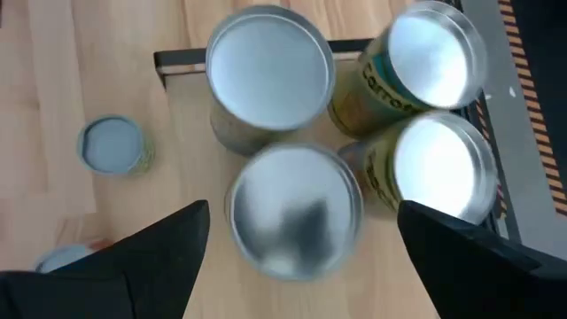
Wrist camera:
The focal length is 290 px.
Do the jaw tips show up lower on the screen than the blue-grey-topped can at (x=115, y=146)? Yes
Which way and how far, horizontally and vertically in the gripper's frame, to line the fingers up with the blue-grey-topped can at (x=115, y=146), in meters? 0.187 to the left and 0.036 down
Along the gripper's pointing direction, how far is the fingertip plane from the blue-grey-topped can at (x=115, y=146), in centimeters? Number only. 19.2
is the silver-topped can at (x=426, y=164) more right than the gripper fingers Yes
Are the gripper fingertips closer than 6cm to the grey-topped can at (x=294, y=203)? Yes
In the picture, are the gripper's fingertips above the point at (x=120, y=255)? Yes
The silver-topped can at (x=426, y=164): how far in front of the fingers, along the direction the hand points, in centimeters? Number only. 5.6
